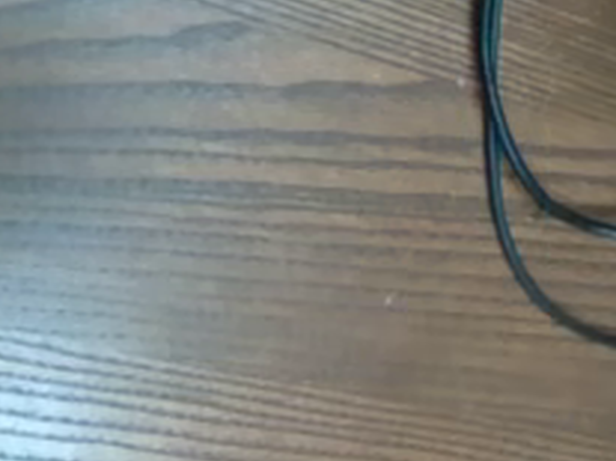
The surface at (x=123, y=236) has a depth from the camera of 12.5 inches.
From the surface at (x=1, y=269) to the surface at (x=7, y=7) it is 3.4 inches.
Relative to the camera, the surface at (x=7, y=7) sits at a depth of 11.0 inches.
